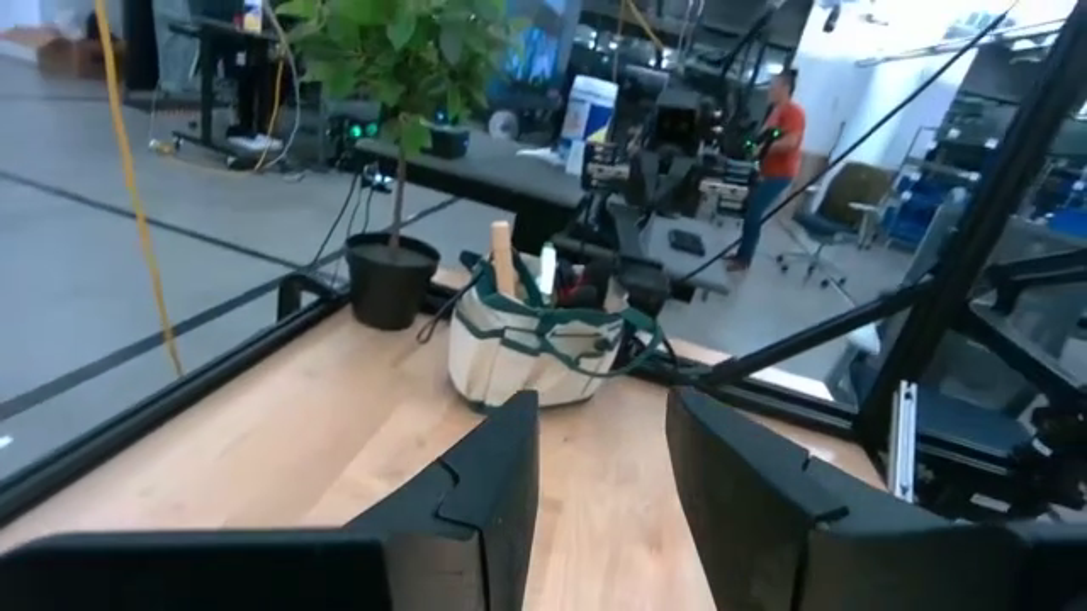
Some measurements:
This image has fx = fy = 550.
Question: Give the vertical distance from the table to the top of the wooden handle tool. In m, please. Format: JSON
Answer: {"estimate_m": 0.204}

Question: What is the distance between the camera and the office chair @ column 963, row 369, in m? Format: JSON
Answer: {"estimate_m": 1.775}

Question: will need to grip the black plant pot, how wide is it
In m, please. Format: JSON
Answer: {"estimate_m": 0.095}

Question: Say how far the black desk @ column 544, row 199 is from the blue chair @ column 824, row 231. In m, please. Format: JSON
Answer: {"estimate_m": 4.978}

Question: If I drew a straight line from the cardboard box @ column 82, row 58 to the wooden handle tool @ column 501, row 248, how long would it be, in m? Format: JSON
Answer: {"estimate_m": 5.761}

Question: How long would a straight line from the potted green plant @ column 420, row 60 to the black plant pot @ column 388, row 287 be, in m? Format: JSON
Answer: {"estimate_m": 0.265}

